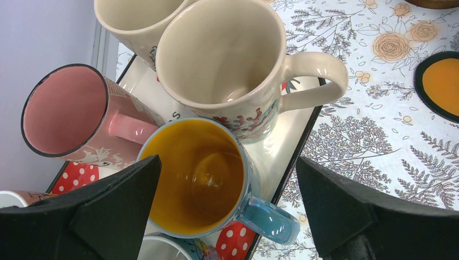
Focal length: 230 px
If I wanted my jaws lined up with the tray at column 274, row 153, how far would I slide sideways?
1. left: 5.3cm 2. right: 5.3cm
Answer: 2.
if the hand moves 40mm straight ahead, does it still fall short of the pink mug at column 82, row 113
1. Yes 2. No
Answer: 1.
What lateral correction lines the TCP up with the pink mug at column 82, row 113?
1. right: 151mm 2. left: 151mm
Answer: 2.
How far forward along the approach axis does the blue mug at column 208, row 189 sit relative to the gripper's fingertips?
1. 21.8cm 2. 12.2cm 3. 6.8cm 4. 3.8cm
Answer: 4.
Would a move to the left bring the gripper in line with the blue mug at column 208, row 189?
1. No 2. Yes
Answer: 2.
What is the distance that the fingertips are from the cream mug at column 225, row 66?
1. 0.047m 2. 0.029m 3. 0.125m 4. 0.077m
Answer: 3.
